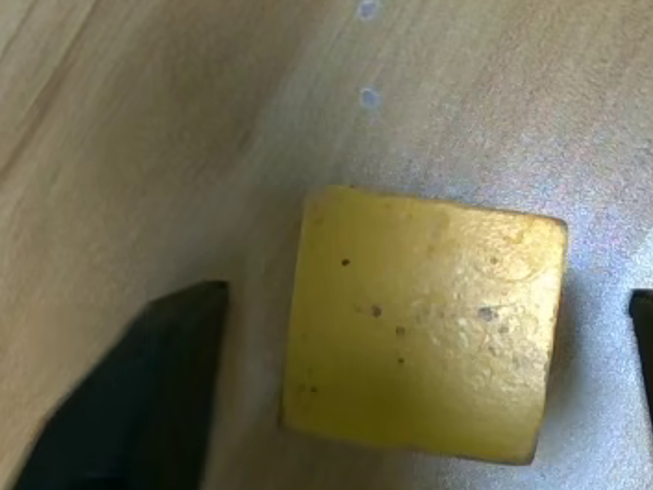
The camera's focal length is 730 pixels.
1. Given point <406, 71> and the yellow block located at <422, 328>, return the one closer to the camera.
The yellow block located at <422, 328>
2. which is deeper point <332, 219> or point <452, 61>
Point <452, 61>
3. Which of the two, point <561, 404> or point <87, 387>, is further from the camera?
Point <561, 404>
